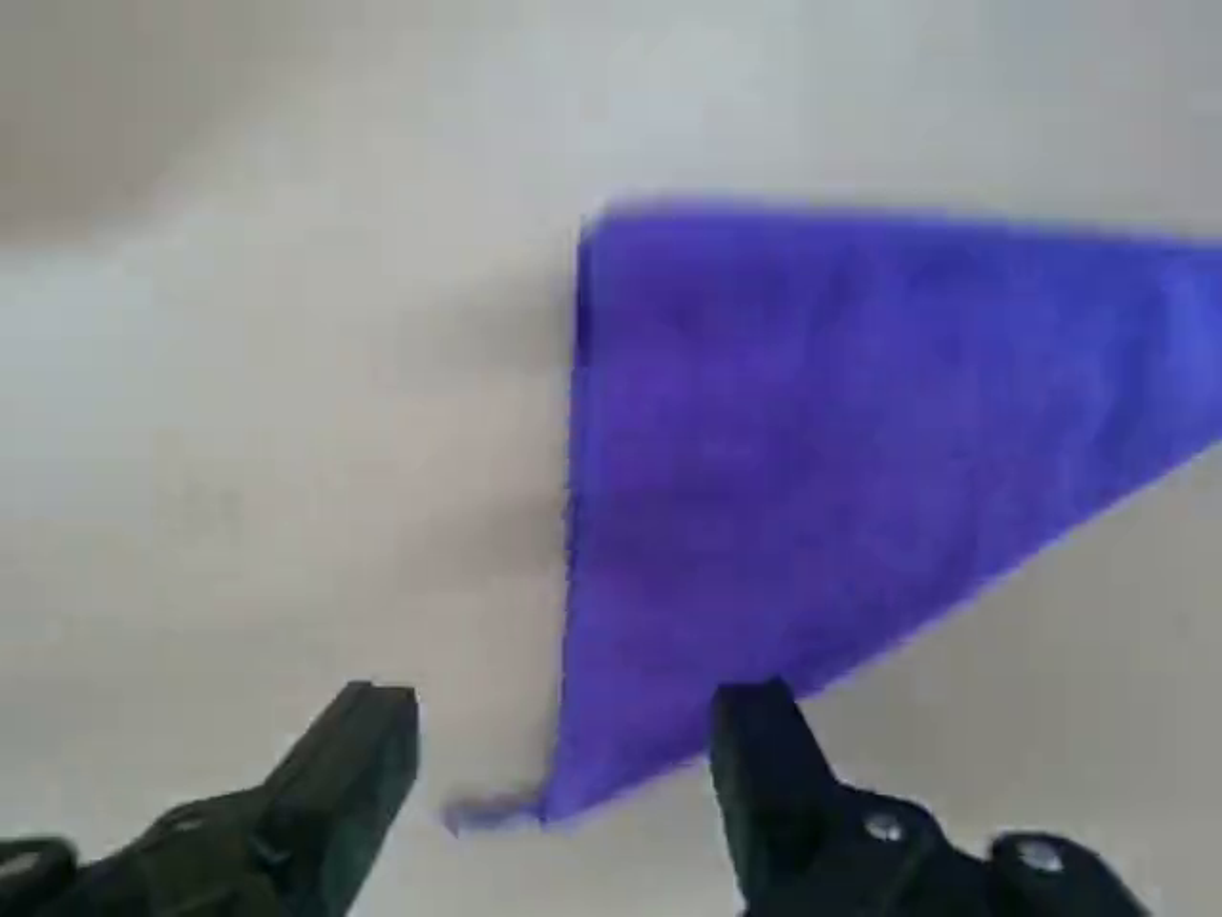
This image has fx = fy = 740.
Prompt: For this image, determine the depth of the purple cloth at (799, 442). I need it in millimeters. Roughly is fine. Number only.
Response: 269

